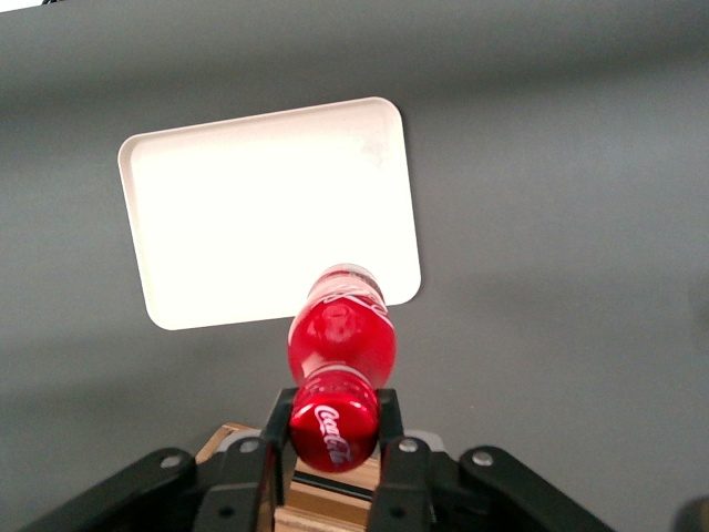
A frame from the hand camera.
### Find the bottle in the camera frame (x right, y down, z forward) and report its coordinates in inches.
(-0.3, 1.1, 6.9)

